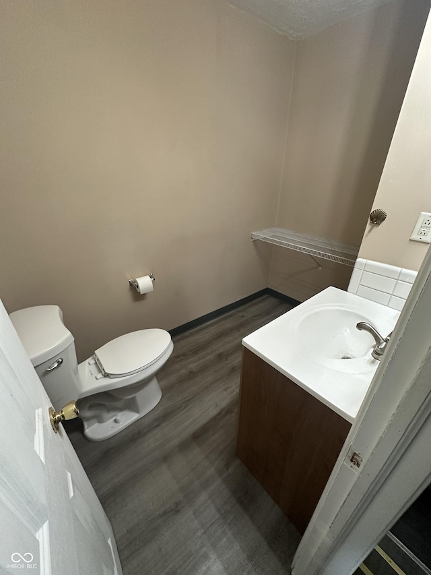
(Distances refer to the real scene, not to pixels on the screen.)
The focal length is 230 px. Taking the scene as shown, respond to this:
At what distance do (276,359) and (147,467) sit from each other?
99 centimetres

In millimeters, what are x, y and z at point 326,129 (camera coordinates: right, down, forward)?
(887, -1267, 1860)

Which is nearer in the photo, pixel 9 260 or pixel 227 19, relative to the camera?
pixel 9 260

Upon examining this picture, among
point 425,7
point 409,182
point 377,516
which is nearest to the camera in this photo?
point 377,516

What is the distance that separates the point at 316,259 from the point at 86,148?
1989 millimetres

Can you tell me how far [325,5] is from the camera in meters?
1.43

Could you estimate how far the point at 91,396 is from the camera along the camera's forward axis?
137 centimetres

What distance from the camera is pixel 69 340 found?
3.36ft

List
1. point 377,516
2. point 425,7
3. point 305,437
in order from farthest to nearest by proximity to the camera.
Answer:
point 425,7, point 305,437, point 377,516

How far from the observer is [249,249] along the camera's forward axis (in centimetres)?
238

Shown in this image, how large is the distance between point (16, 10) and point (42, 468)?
1.60m

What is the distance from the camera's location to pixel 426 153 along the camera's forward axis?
3.32ft

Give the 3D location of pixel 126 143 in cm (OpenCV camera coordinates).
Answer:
(-52, -84, 136)

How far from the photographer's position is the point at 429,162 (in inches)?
39.8

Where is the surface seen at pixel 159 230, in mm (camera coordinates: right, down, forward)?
(-404, -416, 1688)

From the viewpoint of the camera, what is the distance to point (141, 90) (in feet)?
4.29

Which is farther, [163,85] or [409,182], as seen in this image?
[163,85]

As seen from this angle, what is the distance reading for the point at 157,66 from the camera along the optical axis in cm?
131

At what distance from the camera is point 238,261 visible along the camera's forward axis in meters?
2.35

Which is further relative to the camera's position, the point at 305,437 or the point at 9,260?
the point at 9,260

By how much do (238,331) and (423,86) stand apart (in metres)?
1.90

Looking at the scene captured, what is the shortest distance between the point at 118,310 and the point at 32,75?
1.29m

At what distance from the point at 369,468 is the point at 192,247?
66.5 inches
